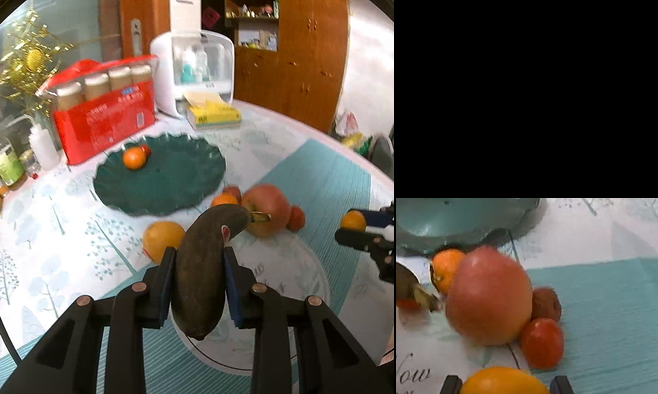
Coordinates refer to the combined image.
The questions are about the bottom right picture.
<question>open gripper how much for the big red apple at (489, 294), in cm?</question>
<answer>To grasp the big red apple at (489, 294), the gripper must open about 6.1 cm.</answer>
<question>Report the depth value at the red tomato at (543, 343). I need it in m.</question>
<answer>Relative to the camera, the red tomato at (543, 343) sits at a depth of 0.197 m.</answer>
